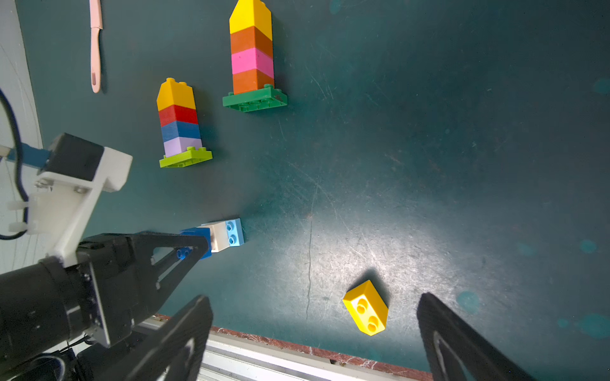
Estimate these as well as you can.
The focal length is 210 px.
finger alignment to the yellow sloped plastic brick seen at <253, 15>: 5.9 cm left, 13.6 cm up
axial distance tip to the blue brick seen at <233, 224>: 16.1 cm
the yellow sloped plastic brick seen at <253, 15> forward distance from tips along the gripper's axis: 19.7 cm
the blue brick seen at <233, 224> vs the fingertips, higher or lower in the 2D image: higher
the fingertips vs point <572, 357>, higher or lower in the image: higher
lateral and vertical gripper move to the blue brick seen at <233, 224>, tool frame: 9.8 cm left, 7.3 cm down
